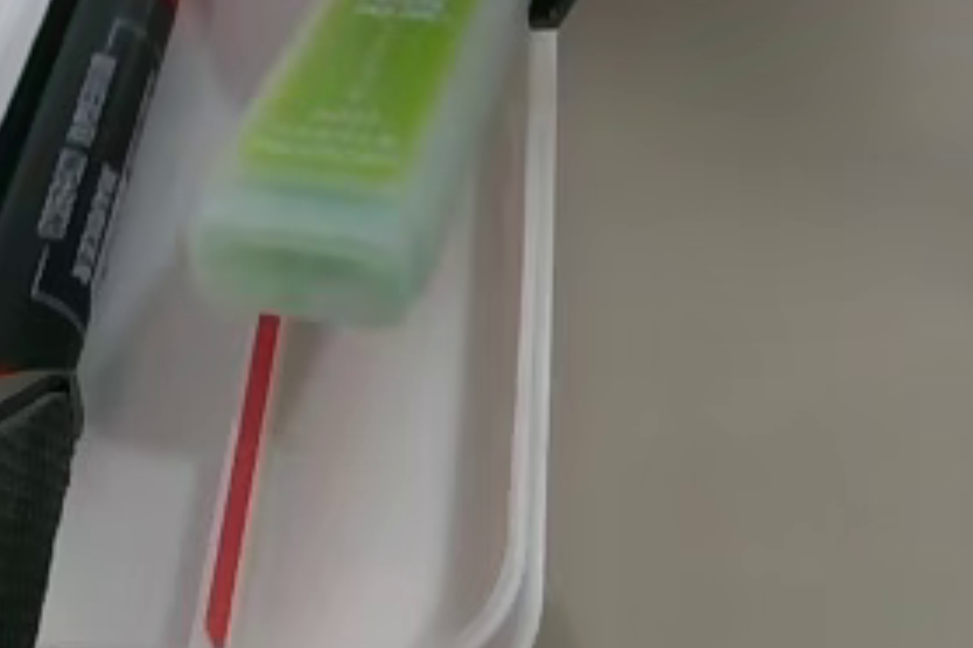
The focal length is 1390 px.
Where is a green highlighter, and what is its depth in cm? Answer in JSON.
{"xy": [327, 208], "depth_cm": 16.4}
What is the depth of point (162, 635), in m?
0.17
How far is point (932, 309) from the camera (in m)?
0.20
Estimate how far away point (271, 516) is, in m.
0.18
